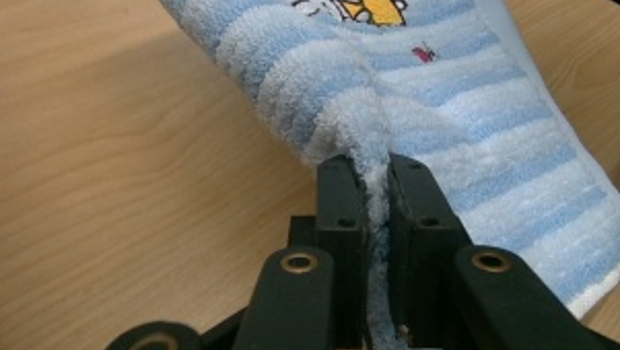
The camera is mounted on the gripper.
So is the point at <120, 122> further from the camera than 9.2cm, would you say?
Yes

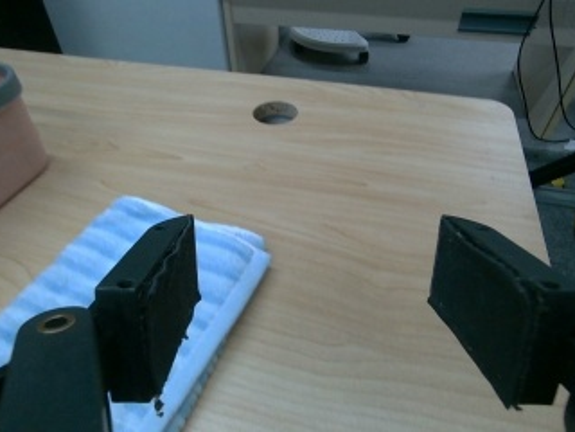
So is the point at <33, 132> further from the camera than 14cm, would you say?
Yes

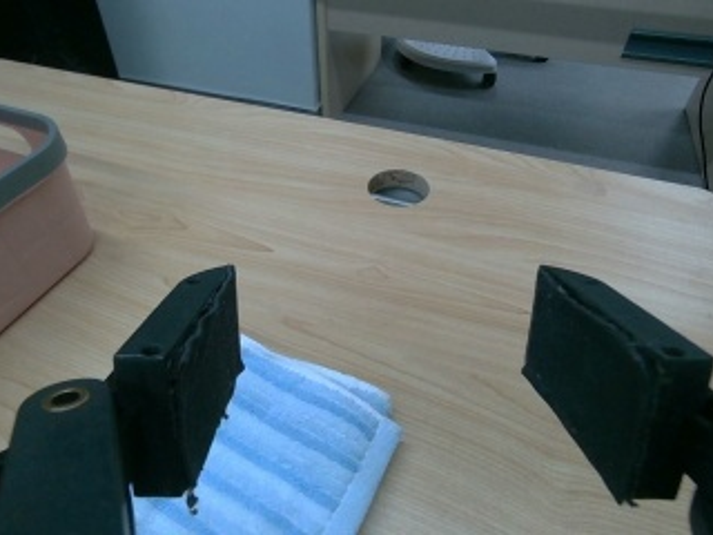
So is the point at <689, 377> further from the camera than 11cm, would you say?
No

